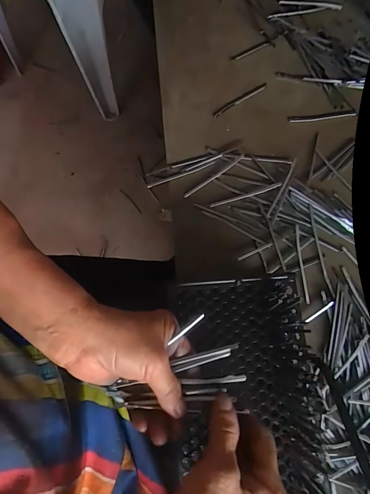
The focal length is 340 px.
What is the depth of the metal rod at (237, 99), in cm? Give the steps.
Opposite edges: (213, 116), (266, 83)
Physical size ≈ 9.8 cm
Size in pixels = sqrt((266 - 213)^2 + (116 - 83)^2) = 62 px
Depth = focal length * physical size / size in pixels = 340 * 9.8 / 62 = 53.7 cm
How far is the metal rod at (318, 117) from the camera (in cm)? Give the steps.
Opposite edges: (287, 121), (358, 113)
Physical size ≈ 11.2 cm
Size in pixels = sqrt((358 - 287)^2 + (121 - 113)^2) = 71 px
Depth = focal length * physical size / size in pixels = 340 * 11.2 / 71 = 53.6 cm
